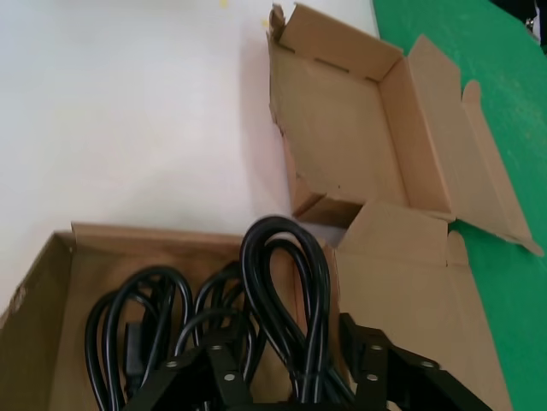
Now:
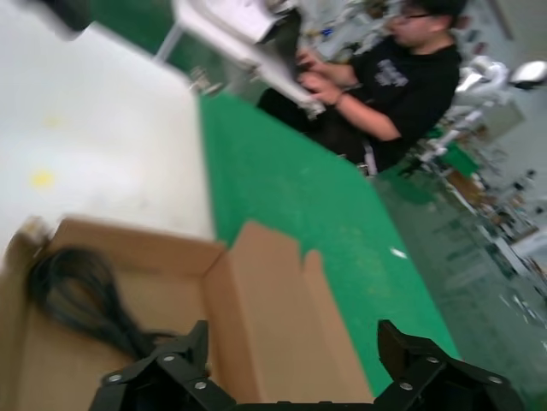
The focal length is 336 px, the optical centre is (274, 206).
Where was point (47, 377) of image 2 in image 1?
[291, 113]
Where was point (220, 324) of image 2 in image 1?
[396, 115]
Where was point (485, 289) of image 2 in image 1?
out of view
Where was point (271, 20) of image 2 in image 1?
out of view
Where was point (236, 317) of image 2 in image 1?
[413, 106]
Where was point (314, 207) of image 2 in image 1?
[473, 52]
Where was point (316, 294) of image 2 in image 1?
[473, 120]
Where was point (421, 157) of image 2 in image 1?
out of view
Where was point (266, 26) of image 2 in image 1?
out of view
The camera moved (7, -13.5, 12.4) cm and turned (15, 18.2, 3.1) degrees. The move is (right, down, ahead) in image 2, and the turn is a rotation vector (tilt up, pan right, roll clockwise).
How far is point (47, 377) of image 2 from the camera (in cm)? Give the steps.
Match in image 1: (291, 113)
Lens distortion: small
With the camera's turn undone = (291, 113) rotated by (-15, -18.2, -3.1) degrees = (180, 204)
Parallax in y = 204 − 377 = -173 px
Pixels from centre = 204 − 206 = -2 px
Depth = (focal length × move down − pixels from centre × move ahead) / parallax = (336 × (-13.5) − (-2) × 12.4) / (-173) = (-4536 − (-24.8)) / (-173) = -4511.2 / (-173) = 26.1 cm
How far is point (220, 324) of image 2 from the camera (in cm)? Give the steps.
Match in image 1: (396, 115)
Lens distortion: small
With the camera's turn undone = (396, 115) rotated by (-15, -18.2, -3.1) degrees = (279, 205)
Parallax in y = 205 − 324 = -119 px
Pixels from centre = 205 − 206 = -1 px
Depth = (focal length × move down − pixels from centre × move ahead) / parallax = (336 × (-13.5) − (-1) × 12.4) / (-119) = (-4536 − (-12.4)) / (-119) = -4523.6 / (-119) = 38.0 cm
